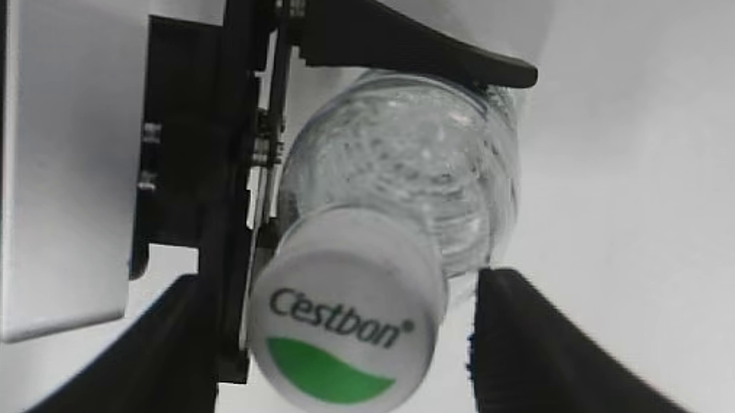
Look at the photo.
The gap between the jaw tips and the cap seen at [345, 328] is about 10 mm.
